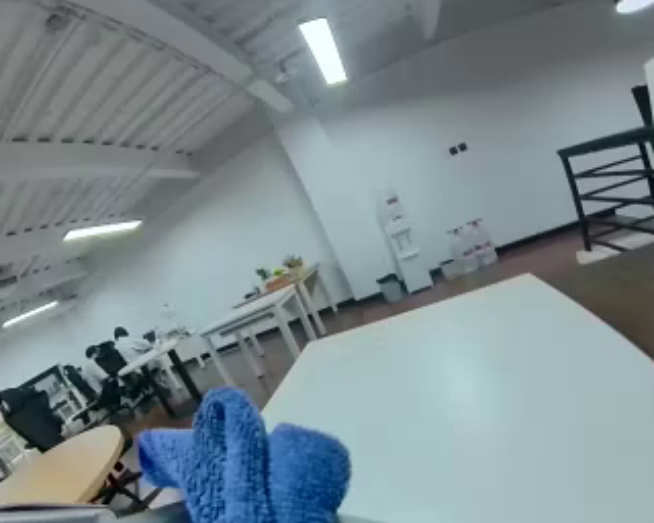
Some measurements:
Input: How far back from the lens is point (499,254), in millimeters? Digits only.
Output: 3857
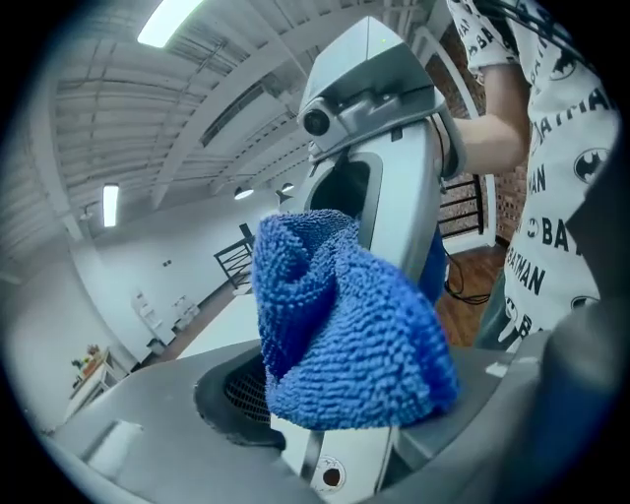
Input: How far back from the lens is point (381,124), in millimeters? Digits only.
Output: 78
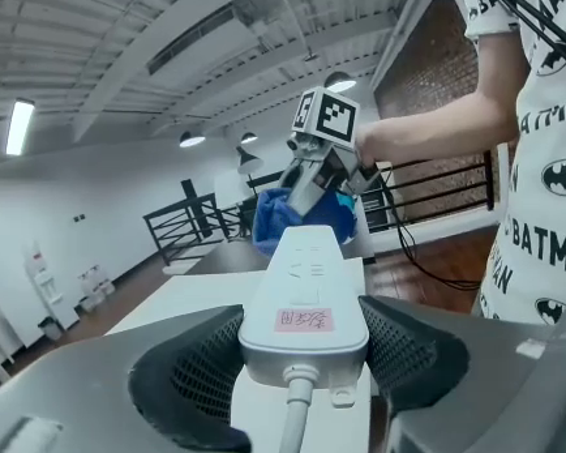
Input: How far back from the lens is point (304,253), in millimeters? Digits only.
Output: 133
